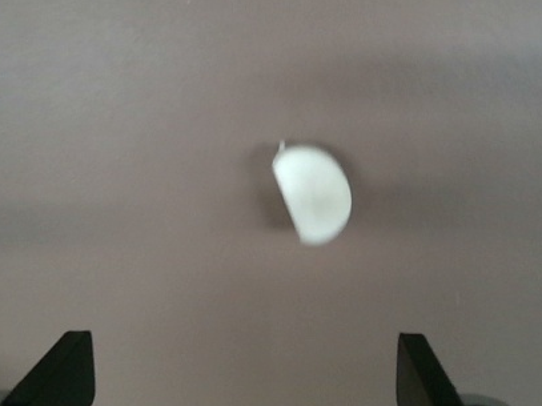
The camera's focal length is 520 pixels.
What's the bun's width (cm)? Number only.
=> 4.5
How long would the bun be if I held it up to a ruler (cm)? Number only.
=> 6.8
